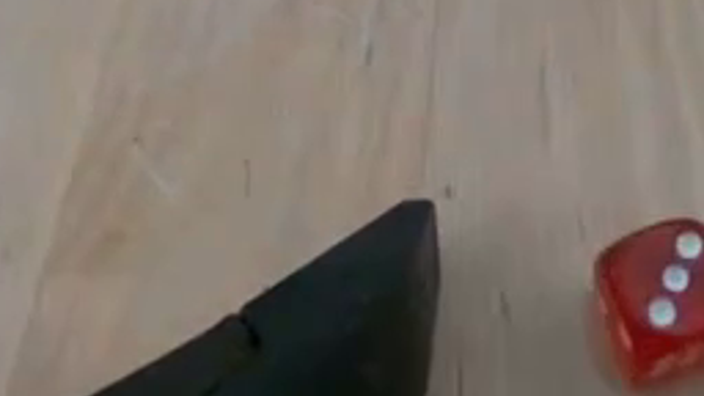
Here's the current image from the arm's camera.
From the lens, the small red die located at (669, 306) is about 10 cm away.
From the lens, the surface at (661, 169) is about 11 cm away.
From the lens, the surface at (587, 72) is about 12 cm away.
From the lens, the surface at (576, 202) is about 11 cm away.
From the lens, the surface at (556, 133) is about 12 cm away.
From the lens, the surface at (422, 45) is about 13 cm away.
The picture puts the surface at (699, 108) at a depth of 12 cm.
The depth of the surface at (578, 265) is 11 cm.
